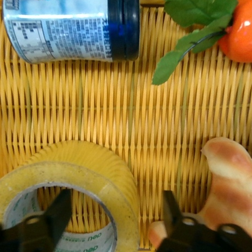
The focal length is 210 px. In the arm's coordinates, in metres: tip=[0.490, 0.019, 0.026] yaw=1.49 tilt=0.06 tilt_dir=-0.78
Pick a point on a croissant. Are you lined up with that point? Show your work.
Croissant: pixel (235, 187)
Spot straight below the gripper: (118, 199)
Error right in the picture: about 0.088 m
Error up in the picture: about 0.012 m
Picture right, in the arm's axes = (cos(yaw), sin(yaw)) = (cos(1.49), sin(1.49)) = (0.081, 0.997)
Picture up, in the arm's axes = (-sin(yaw), cos(yaw)) = (-0.997, 0.081)
Move = error right * picture right + error up * picture up = 0.088 * (0.081, 0.997) + 0.012 * (-0.997, 0.081) = (-0.005, 0.089) m
Goal = tip + move = (0.490, 0.019) + (-0.005, 0.089) = (0.485, 0.108) m
Distance to move = sqrt((-0.005)^2 + 0.089^2) = 0.089 m
Lined up (within 0.02 m)? 0.089 >= 0.02, so no
